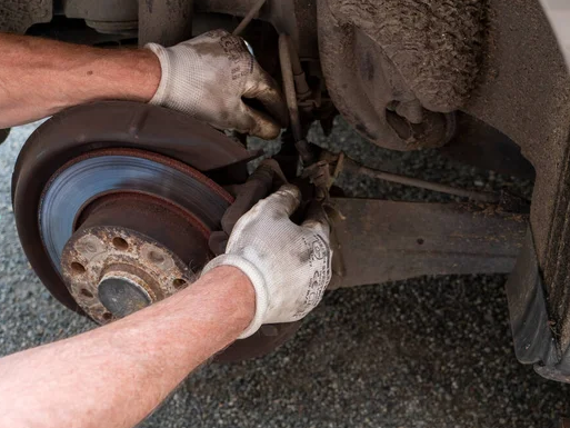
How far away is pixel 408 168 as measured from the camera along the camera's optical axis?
1690 millimetres

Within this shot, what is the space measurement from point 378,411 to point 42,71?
83 cm

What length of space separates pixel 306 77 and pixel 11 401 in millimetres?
780

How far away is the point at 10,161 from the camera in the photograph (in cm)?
190

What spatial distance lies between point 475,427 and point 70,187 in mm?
811

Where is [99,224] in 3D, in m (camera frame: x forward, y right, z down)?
(1.01, -0.27, 0.01)

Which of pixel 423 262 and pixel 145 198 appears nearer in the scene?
pixel 145 198

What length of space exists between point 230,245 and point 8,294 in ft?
2.91

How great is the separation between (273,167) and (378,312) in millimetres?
499

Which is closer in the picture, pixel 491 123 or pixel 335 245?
pixel 491 123

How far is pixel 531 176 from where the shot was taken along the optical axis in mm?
1256

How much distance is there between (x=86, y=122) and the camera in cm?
100

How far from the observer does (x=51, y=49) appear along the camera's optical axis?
3.42ft

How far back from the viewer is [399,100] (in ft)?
3.44

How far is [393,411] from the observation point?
1302mm

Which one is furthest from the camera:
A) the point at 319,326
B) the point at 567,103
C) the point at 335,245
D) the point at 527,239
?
the point at 319,326

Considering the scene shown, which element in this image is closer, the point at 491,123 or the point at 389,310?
the point at 491,123

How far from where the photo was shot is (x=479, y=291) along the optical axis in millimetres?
1458

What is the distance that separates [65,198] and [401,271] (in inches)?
23.9

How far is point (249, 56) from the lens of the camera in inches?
42.3

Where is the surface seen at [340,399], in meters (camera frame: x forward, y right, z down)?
(1.33, 0.11, 0.35)

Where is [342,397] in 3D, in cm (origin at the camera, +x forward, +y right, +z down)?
(134, 11, 35)

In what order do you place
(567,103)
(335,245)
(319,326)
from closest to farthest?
(567,103) < (335,245) < (319,326)
